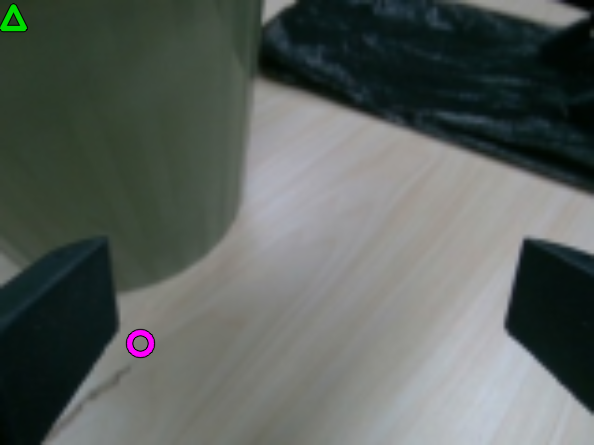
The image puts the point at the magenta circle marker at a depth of 21.5 centimeters.
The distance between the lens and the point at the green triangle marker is 10.1 centimeters.
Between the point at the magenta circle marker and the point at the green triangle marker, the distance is 16.6 centimeters.
